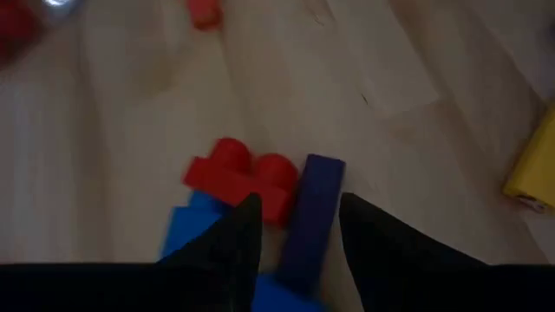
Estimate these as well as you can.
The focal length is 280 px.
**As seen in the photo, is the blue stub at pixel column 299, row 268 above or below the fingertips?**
below

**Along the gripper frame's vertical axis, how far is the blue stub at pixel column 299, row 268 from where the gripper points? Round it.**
down 6cm

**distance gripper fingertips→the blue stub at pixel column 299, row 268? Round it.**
6cm

